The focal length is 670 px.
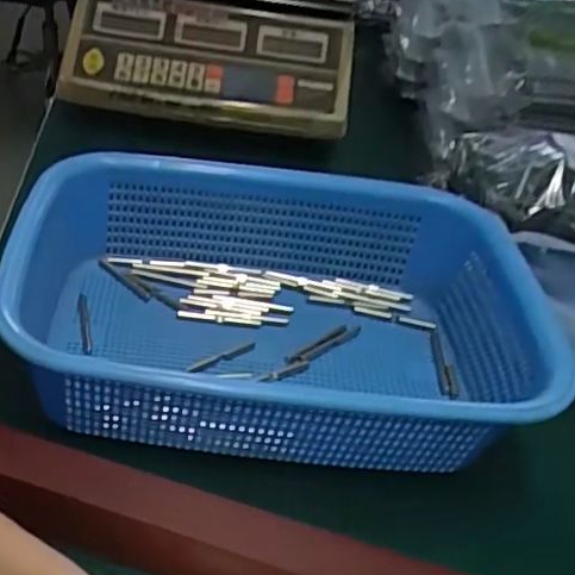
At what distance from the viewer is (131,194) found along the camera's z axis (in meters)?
0.444

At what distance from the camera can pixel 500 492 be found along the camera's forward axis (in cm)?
45.6

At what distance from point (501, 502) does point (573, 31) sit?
0.407 meters

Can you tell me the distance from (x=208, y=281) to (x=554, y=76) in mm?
340

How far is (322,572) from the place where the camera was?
26.7 cm

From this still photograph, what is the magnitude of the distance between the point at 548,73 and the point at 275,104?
0.213 meters

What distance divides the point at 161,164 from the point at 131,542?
25.6cm

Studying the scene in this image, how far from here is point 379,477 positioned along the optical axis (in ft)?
1.521

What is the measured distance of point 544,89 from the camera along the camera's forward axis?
60.9 centimetres

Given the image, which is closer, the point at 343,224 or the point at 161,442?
the point at 161,442

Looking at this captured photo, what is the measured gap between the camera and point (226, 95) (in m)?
0.633

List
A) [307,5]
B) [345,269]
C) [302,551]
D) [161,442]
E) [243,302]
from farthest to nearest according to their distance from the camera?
[307,5] → [345,269] → [243,302] → [161,442] → [302,551]

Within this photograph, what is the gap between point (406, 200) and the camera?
469mm

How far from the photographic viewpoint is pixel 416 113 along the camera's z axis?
73.1 centimetres

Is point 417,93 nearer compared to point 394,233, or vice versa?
point 394,233

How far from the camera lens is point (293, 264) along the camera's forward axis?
0.493m

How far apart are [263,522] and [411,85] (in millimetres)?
558

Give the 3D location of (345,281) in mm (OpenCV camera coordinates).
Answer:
(37, -1, 490)

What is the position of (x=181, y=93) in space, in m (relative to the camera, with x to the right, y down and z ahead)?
(-0.097, -0.167, 0.616)

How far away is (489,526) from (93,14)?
533 millimetres

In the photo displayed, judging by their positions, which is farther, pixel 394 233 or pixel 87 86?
pixel 87 86

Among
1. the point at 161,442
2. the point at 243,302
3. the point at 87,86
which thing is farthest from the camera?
the point at 87,86

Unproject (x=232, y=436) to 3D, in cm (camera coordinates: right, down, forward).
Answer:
(-2.8, 7.6, 33.3)
